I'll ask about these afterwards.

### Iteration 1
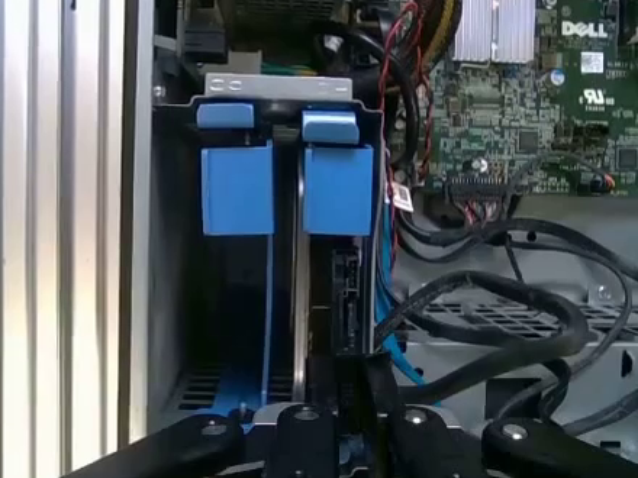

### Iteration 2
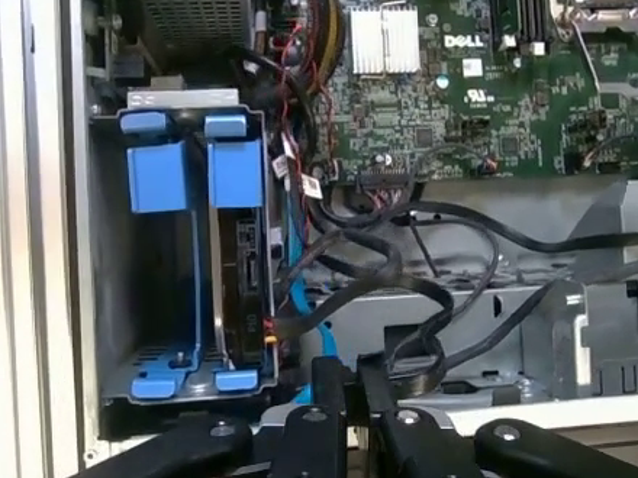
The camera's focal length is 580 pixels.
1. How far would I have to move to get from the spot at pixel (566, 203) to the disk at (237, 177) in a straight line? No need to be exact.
27 cm
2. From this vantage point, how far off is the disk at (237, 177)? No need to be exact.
23 cm
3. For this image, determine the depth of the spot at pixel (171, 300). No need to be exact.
35 cm
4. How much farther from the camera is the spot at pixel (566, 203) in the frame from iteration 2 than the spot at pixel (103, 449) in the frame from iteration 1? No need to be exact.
9 cm
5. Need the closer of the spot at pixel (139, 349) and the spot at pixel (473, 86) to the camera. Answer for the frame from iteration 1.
the spot at pixel (139, 349)
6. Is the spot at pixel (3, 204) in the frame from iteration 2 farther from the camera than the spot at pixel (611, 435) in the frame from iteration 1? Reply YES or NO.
YES
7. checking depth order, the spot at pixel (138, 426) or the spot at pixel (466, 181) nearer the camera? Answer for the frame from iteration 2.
the spot at pixel (138, 426)
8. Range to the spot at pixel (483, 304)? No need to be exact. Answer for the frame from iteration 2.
30 cm
